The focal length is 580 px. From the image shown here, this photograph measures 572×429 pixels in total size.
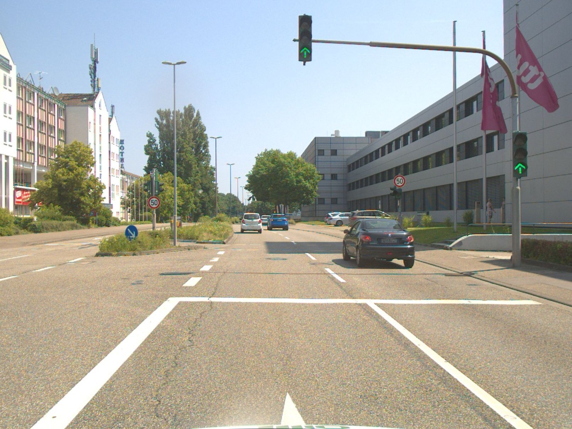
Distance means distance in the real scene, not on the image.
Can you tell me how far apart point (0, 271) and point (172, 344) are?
12164 mm

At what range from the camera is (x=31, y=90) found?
69703mm

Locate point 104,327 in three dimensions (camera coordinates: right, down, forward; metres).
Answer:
(-2.43, 1.44, 7.67)

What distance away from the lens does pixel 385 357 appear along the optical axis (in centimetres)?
632

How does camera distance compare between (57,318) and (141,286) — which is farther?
(141,286)

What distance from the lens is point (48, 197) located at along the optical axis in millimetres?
57865

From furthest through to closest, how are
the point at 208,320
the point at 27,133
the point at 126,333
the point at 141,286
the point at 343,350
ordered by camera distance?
1. the point at 27,133
2. the point at 141,286
3. the point at 208,320
4. the point at 126,333
5. the point at 343,350

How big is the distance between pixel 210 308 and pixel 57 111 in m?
77.1

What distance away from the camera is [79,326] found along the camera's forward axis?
773 centimetres

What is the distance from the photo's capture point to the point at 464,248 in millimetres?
22567

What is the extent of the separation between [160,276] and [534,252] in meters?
10.4

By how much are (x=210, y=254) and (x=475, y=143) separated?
32.0 meters

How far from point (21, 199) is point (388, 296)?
210 ft

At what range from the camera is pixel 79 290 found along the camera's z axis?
11.4m

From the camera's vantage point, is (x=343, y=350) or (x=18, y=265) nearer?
(x=343, y=350)

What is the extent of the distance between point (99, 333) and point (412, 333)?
4.04 m

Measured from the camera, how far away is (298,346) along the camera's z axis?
6.80 m

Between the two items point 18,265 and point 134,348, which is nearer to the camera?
point 134,348

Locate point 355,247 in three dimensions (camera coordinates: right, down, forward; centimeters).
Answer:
(212, 97, 1777)

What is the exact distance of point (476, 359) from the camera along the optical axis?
616 cm

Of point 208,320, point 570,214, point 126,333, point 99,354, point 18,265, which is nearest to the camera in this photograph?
point 99,354

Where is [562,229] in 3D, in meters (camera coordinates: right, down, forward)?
(12.41, 0.64, 26.20)

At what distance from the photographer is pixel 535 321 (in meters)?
8.48
